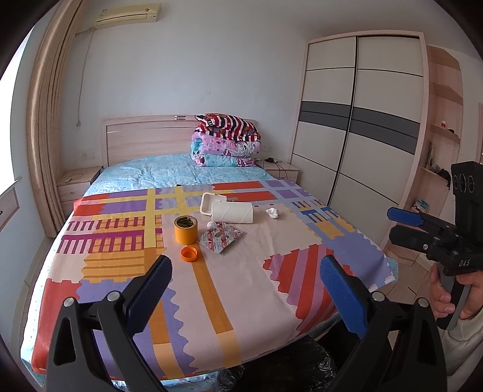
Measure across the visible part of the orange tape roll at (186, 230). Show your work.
Actual size ~ 4.2 cm
Opposite edges: (174, 230), (198, 230)
Size in the image = 198 - 174 = 24 px
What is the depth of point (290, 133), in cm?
214.7
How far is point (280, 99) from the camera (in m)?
1.900
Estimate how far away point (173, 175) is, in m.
1.226
